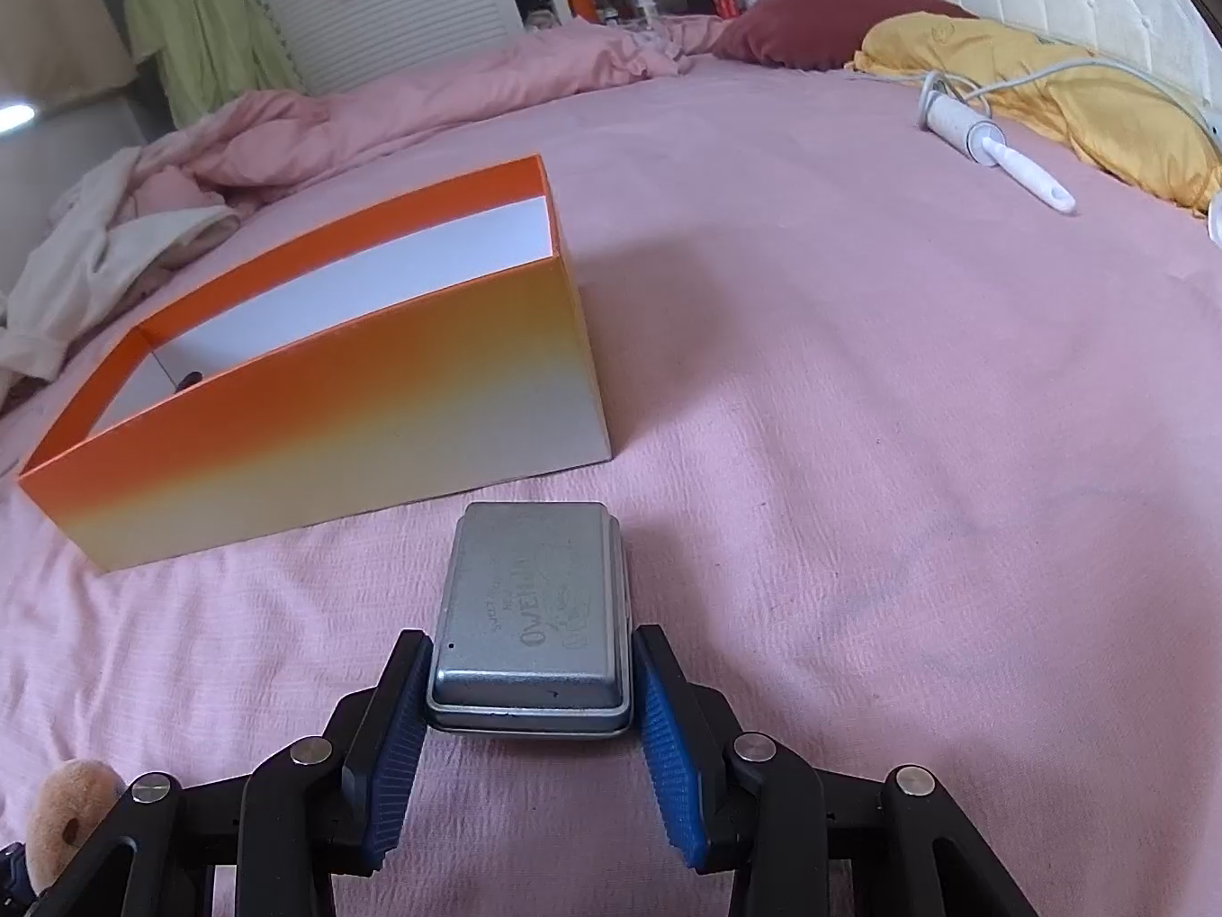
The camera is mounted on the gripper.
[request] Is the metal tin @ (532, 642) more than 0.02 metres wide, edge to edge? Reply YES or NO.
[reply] YES
